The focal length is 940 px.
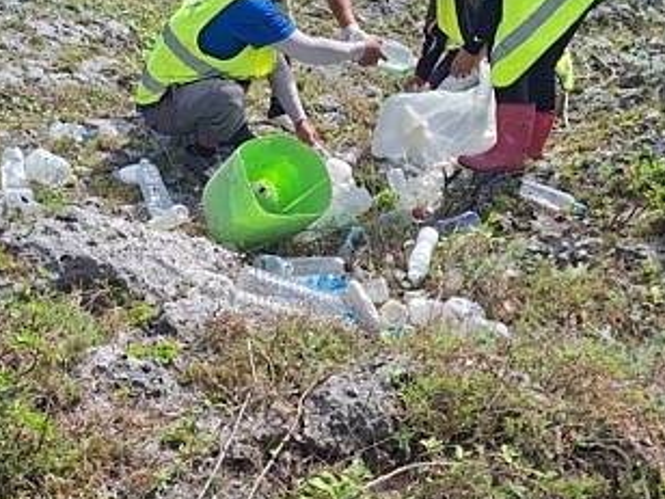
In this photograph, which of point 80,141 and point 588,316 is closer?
point 588,316

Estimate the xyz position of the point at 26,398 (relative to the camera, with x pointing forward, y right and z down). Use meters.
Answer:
(2.81, -0.92, 0.45)

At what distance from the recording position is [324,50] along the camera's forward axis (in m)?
4.35

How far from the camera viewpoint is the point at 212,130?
4.75 meters

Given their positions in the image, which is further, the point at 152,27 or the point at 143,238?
the point at 152,27

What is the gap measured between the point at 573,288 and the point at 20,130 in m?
3.18

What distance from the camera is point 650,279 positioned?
3886 mm

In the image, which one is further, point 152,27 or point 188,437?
point 152,27

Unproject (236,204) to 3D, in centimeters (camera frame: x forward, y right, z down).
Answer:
(404, -41, -20)

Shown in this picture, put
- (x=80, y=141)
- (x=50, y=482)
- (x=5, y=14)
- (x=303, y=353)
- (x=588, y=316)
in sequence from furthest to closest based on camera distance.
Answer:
1. (x=5, y=14)
2. (x=80, y=141)
3. (x=588, y=316)
4. (x=303, y=353)
5. (x=50, y=482)

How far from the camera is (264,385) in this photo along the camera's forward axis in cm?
291

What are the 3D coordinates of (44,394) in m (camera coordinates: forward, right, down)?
(2.84, -0.88, 0.44)

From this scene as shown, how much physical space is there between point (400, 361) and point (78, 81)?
3886mm

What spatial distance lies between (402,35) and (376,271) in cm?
374

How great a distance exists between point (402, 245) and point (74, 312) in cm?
158

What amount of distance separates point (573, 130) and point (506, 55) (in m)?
1.13

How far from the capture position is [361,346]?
309cm

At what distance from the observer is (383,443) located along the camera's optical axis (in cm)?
277

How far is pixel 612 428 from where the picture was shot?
8.90 ft

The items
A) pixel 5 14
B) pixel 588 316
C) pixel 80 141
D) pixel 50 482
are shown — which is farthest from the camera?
pixel 5 14

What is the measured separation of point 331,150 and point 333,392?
2572 millimetres

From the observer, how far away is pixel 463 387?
280 cm

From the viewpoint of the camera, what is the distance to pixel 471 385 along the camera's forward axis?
2.81 meters
